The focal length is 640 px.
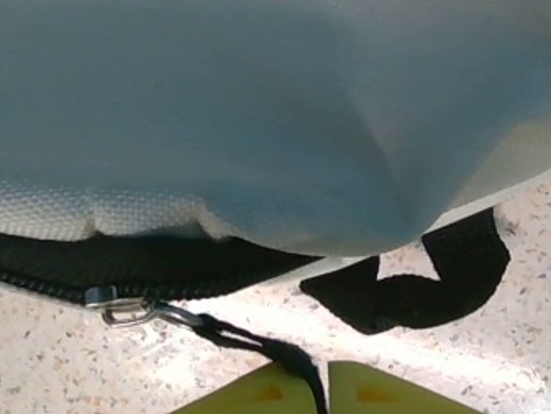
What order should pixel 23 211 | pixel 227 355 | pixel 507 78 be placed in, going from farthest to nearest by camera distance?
pixel 227 355
pixel 507 78
pixel 23 211

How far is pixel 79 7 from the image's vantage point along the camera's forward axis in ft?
0.54

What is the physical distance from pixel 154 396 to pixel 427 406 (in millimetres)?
194

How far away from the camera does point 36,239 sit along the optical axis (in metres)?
0.11

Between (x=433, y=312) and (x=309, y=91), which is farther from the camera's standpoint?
(x=433, y=312)

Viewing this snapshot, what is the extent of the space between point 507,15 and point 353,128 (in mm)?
48

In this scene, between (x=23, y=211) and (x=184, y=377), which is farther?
(x=184, y=377)

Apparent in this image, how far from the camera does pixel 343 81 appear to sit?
154mm

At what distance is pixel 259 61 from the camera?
158 millimetres

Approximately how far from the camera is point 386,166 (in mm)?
147

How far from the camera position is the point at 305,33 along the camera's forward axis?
0.16 m

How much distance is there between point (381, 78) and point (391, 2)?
20mm

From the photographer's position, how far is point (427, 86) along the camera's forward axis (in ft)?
0.50

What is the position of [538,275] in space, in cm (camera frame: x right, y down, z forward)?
(9.1, 2.4, 21.8)

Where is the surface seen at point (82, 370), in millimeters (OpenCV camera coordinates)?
(-73, 62, 256)

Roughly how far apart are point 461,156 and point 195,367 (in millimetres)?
143

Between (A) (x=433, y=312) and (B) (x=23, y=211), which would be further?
(A) (x=433, y=312)

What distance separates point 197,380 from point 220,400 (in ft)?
0.57

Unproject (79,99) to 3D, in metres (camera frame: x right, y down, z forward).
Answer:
(-0.046, -0.026, 0.154)

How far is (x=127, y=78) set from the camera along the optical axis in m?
0.16

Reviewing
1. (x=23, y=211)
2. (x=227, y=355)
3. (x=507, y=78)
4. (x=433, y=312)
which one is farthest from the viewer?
(x=227, y=355)

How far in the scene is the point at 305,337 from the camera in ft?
0.78

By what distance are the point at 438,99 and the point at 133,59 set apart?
75 millimetres
